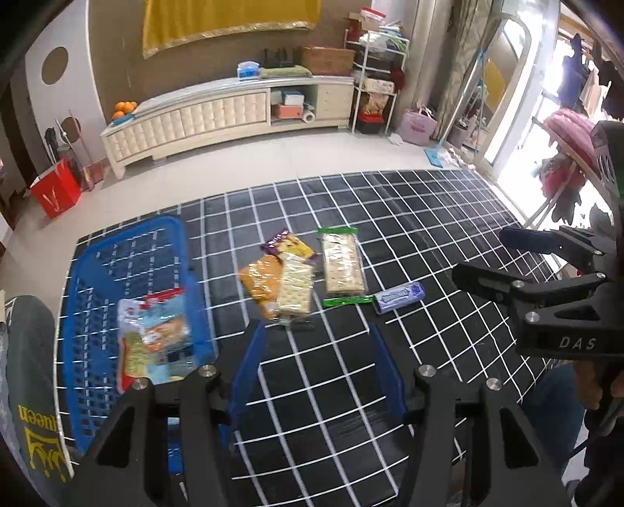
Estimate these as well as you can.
Less than 20 cm from the camera: is that where pixel (341,183) is?
A. Yes
B. No
B. No
So how far away from us is pixel (355,165) in this picture?
A. 128.1 cm
B. 266.8 cm
A. 128.1 cm
Give me the range from the camera to pixel (446,372).
A. 7.8 cm
B. 26.7 cm
C. 11.8 cm
D. 17.7 cm
B. 26.7 cm
